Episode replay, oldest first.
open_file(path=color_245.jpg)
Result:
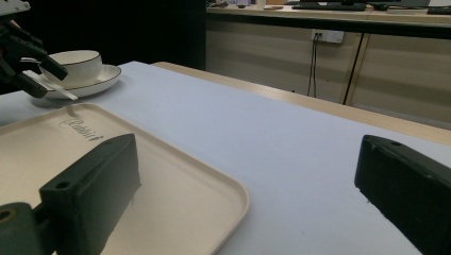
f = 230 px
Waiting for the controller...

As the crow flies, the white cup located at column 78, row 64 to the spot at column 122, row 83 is 0.11 m.
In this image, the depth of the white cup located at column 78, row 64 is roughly 0.44 m.
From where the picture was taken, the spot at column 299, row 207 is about 0.23 m away.
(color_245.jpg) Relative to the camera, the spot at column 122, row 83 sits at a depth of 0.54 m.
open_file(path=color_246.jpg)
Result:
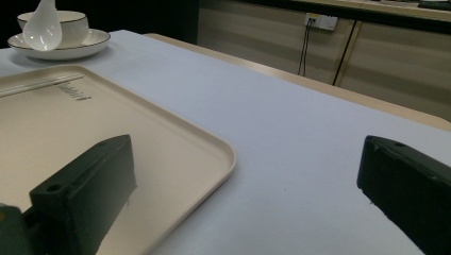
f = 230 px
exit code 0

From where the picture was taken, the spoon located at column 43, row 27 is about 0.39 m away.
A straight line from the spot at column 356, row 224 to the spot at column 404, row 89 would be 1.41 m long.
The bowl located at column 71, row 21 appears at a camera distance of 0.42 m.
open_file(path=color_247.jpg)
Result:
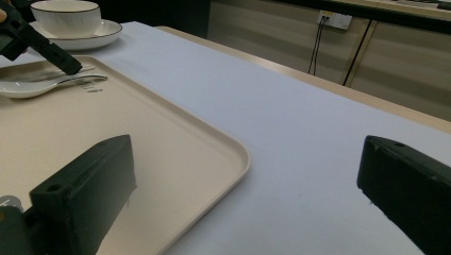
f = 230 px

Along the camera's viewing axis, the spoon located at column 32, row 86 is 0.30 m out.
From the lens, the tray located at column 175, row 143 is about 0.25 m away.
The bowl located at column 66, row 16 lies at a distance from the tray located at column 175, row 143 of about 0.35 m.
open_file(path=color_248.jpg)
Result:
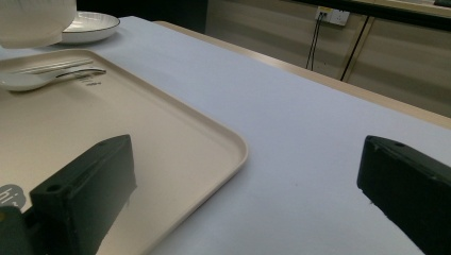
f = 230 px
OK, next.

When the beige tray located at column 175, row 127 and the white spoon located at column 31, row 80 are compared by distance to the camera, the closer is the beige tray.
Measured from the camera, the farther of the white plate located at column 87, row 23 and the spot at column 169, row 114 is the white plate located at column 87, row 23.
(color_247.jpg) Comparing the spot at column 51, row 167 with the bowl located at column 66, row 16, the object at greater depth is the bowl located at column 66, row 16.
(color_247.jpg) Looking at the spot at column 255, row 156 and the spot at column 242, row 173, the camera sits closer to the spot at column 242, row 173.
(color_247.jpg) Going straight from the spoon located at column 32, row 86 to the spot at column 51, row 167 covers 0.16 m.
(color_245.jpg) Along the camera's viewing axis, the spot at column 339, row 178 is 0.27 m out.
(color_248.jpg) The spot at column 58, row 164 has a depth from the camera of 0.21 m.
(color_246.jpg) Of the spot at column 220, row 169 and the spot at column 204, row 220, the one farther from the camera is the spot at column 220, row 169.
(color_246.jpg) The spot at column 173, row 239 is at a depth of 0.17 m.
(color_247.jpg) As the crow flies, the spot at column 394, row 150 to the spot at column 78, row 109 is 0.32 m.
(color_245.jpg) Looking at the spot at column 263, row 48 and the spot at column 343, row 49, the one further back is the spot at column 263, row 48.
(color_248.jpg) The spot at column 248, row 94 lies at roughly 0.35 m from the camera.
